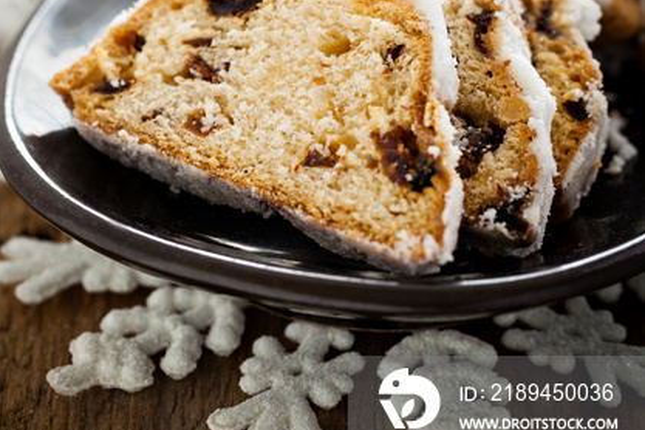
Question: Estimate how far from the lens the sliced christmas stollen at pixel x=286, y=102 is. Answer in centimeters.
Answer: 33.4 cm

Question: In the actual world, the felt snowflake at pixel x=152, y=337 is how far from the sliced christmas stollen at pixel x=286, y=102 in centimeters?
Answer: 6.5 cm

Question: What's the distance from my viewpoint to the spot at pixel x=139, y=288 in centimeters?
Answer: 36.8 cm

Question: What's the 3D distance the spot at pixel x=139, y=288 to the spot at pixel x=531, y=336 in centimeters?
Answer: 8.9 cm

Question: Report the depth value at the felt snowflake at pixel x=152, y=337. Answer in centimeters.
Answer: 35.6 cm

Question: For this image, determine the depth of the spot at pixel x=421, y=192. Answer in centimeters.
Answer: 31.7 cm

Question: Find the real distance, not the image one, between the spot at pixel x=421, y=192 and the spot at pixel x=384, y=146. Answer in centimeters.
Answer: 1.2 cm

